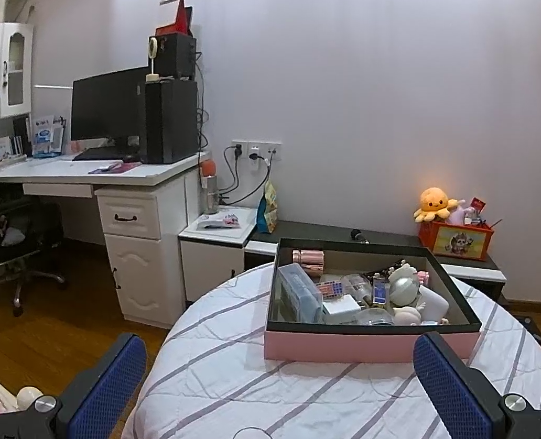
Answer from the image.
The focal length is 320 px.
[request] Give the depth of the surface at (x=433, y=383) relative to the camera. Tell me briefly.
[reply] Maybe 85 mm.
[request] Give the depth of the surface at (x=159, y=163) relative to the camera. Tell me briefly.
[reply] Maybe 1324 mm.
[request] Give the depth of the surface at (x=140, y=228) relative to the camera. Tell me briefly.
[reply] Maybe 1207 mm.
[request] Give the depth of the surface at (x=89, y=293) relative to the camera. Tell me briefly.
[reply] Maybe 1590 mm.
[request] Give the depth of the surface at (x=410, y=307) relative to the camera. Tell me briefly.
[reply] Maybe 439 mm.
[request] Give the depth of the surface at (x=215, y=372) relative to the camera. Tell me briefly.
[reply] Maybe 335 mm.
